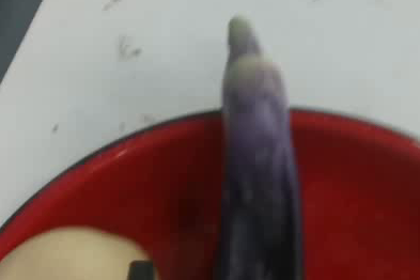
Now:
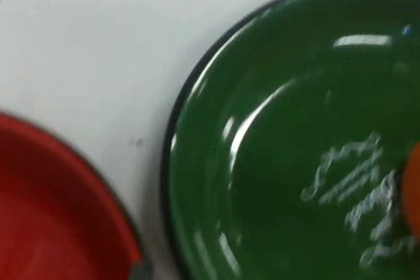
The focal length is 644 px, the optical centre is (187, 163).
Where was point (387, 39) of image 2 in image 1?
out of view
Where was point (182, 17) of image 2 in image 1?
out of view
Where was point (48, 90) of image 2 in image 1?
[387, 104]
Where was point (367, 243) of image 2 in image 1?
out of view
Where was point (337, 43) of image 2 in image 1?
out of view
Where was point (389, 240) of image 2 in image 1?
out of view
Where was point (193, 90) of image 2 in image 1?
out of view
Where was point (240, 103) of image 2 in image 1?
out of view
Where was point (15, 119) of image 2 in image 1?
[389, 131]
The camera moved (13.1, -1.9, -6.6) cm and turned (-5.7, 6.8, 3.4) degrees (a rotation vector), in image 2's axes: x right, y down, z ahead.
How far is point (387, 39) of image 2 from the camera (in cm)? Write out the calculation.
Match in image 1: out of view, so can't triangulate
Estimated depth ≈ 35.6 cm
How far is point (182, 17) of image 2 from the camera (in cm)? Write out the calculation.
Match in image 1: out of view, so can't triangulate
Estimated depth ≈ 37.9 cm
